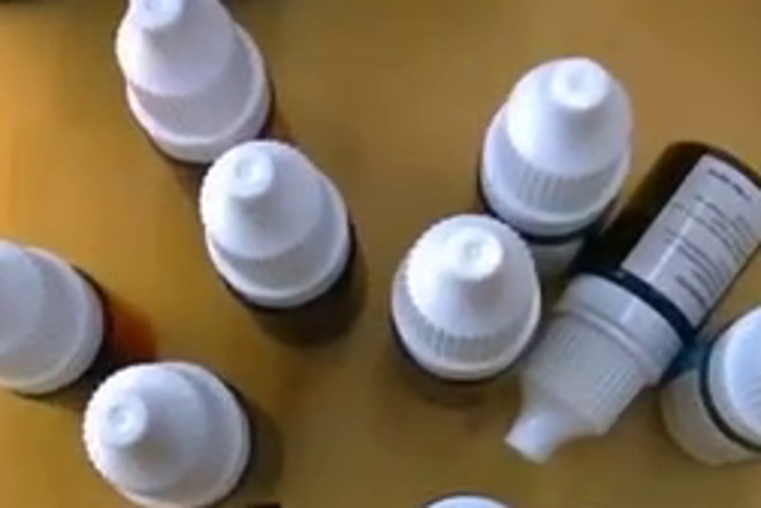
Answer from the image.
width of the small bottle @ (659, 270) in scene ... 1.7 centimeters
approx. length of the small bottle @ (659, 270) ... 4.8 centimeters
